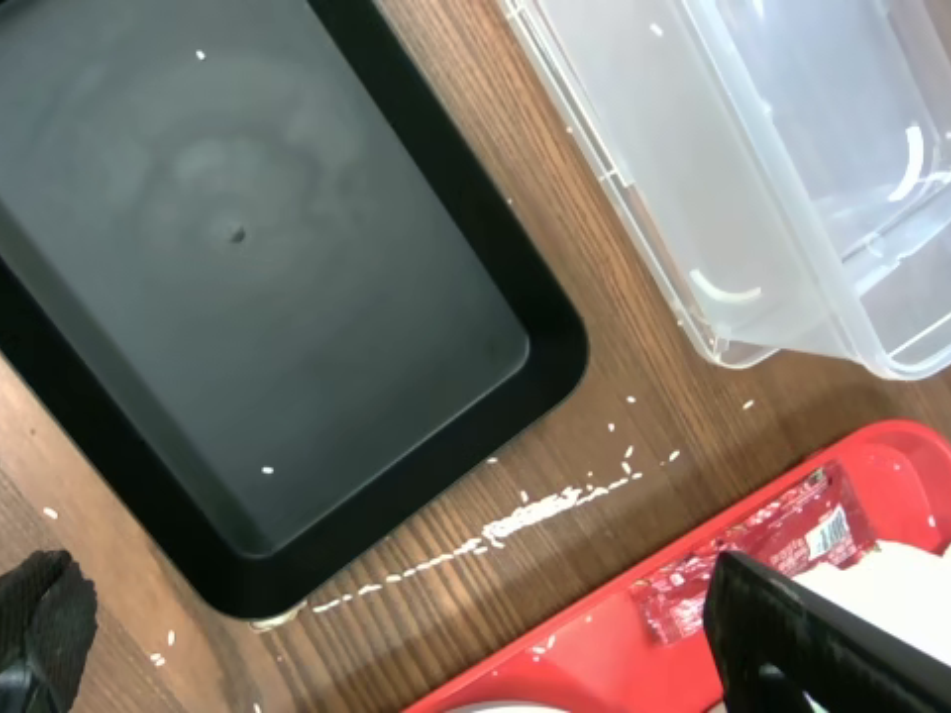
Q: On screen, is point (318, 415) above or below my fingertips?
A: Above
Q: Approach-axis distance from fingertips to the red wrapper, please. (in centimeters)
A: About 18.5 cm
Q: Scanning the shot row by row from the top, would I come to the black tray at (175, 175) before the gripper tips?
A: Yes
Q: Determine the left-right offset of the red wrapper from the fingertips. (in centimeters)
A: 20.9 cm right
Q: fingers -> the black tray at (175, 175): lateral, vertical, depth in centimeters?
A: 9.6 cm left; 2.2 cm up; 21.0 cm forward
